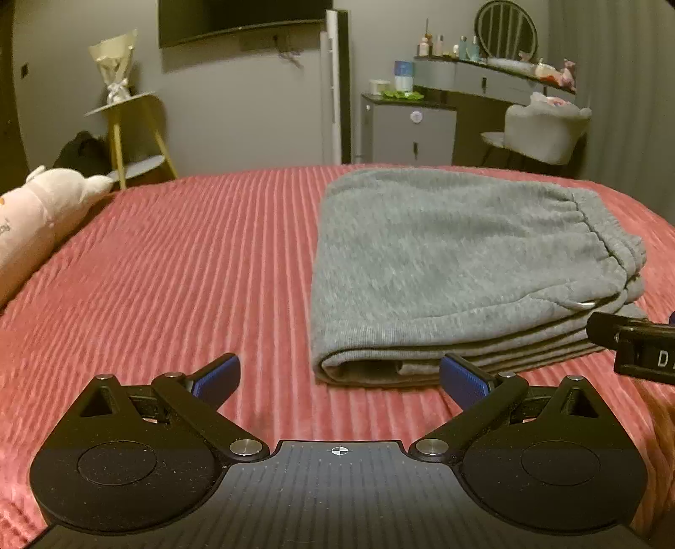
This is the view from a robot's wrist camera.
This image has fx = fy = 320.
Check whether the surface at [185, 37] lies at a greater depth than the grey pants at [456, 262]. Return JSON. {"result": true}
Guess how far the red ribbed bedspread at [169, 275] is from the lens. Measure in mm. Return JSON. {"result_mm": 338}
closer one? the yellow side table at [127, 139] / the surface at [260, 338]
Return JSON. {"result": "surface at [260, 338]"}
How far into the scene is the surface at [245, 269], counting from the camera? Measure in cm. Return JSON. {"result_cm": 34.2}
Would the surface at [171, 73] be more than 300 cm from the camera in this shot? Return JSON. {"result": false}
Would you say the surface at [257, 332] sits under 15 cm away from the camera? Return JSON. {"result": false}
